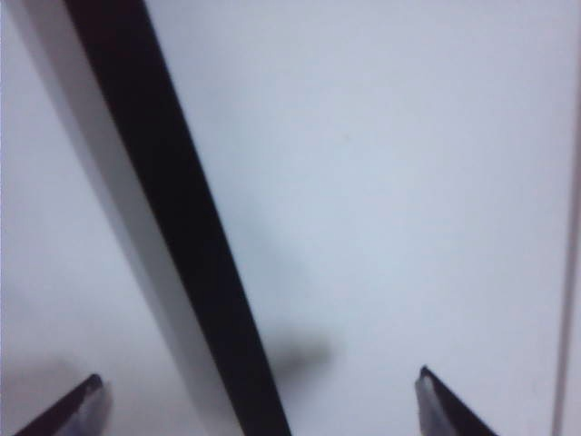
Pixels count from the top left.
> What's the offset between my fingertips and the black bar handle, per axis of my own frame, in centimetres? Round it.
Should be 2 centimetres to the left, 3 centimetres up and 2 centimetres forward.
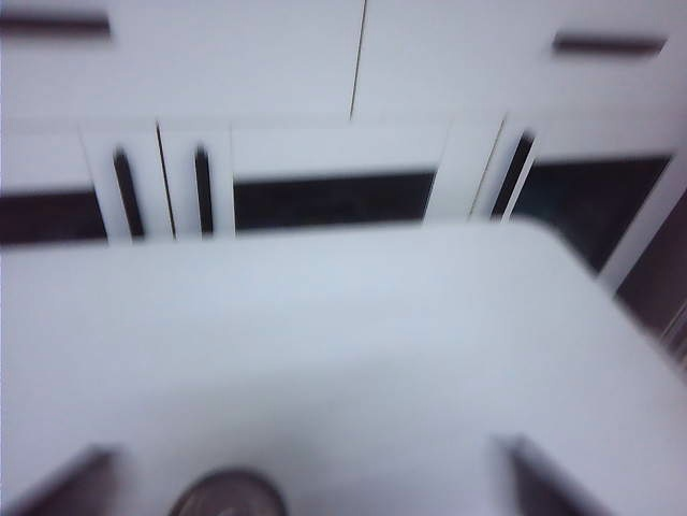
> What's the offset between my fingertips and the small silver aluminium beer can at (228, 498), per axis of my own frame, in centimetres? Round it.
Should be 5 centimetres to the left, 13 centimetres down and 8 centimetres forward.
